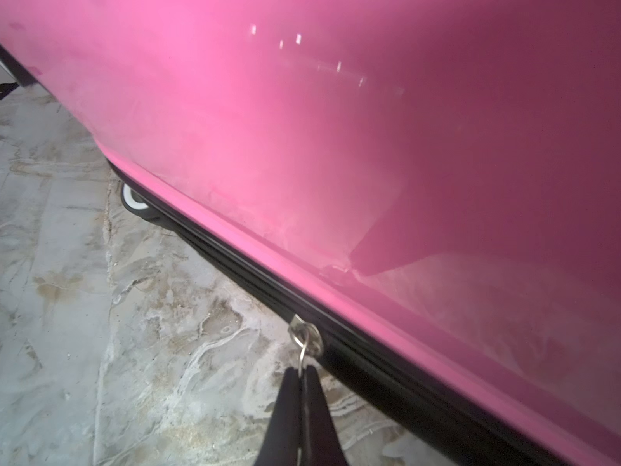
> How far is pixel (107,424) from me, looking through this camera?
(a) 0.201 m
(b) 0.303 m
a
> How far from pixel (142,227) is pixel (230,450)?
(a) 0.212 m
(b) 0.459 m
a
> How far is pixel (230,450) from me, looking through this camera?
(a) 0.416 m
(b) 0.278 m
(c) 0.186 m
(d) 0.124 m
c
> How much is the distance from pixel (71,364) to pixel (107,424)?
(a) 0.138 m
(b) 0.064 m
b
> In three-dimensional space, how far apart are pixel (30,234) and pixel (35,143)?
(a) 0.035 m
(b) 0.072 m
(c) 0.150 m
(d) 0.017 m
c
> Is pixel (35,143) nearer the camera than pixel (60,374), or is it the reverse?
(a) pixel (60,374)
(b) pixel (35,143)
a
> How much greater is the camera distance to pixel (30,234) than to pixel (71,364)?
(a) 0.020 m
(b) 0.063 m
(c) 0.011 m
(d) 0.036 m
b
